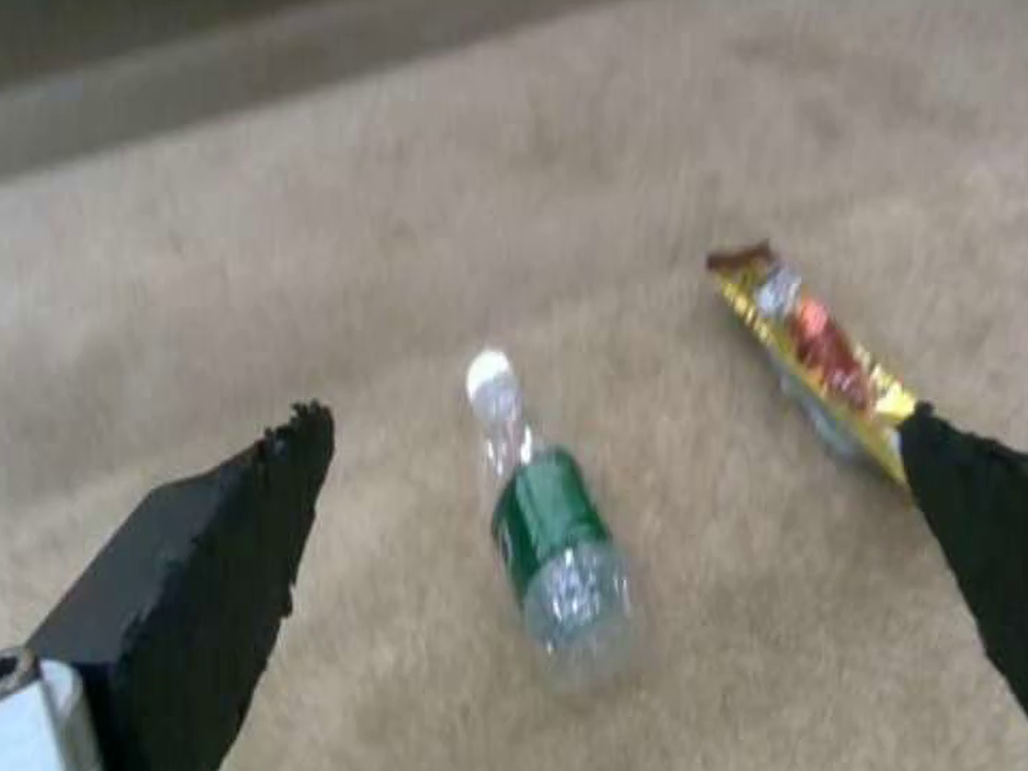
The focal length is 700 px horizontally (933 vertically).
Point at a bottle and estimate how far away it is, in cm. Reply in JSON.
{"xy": [569, 576], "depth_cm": 34.8}
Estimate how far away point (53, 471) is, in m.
0.489
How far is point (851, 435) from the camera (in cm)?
44.9
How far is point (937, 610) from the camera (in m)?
0.390
